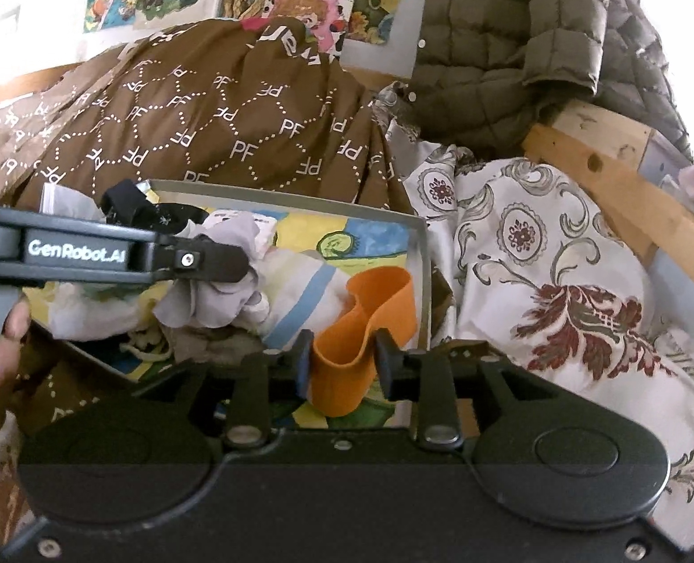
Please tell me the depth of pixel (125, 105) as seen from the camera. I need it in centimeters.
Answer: 33.3
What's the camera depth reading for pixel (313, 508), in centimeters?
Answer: 4.1
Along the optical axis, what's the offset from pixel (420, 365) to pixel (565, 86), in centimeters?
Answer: 28.8
